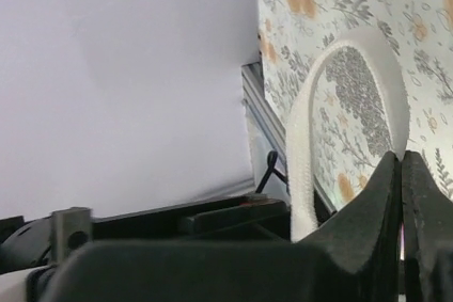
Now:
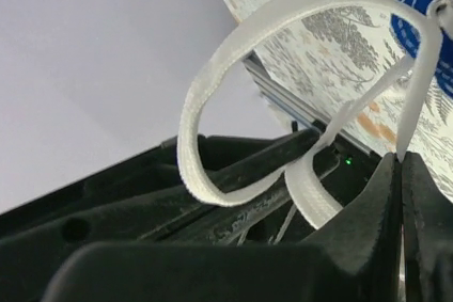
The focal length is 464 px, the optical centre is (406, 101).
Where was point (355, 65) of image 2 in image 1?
[368, 149]
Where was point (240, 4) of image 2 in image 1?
[276, 32]
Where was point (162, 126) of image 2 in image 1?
[140, 95]
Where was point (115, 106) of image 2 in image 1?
[107, 61]
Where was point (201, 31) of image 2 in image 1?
[219, 26]
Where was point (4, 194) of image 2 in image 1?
out of view
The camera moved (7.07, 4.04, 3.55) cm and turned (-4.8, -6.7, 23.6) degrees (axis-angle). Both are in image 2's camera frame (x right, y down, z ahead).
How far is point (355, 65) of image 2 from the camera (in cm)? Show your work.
Match in image 1: (368, 149)
Lens distortion: small
Without the rotation = (368, 149) rotated by (4.8, 6.7, -23.6) degrees = (435, 111)
Disparity in x = 435 − 355 = 80 px
Pixels from centre = 435 − 406 = 29 px
Depth = (focal length × move right − pixels from centre × move ahead) ÷ disparity = (464 × 7.07 − 29 × 3.55) ÷ 80 = (3280.48 − 102.95) ÷ 80 = 3177.53 ÷ 80 = 39.7 cm
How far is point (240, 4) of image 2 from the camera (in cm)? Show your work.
Match in image 1: (276, 32)
Lens distortion: small
Without the rotation = (276, 32) rotated by (4.8, 6.7, -23.6) degrees = (306, 42)
Disparity in x = 306 − 240 = 66 px
Pixels from centre = 306 − 406 = -100 px
Depth = (focal length × move right − pixels from centre × move ahead) ÷ disparity = (464 × 7.07 − (-100) × 3.55) ÷ 66 = (3280.48 − (-355)) ÷ 66 = 3635.48 ÷ 66 = 55.1 cm
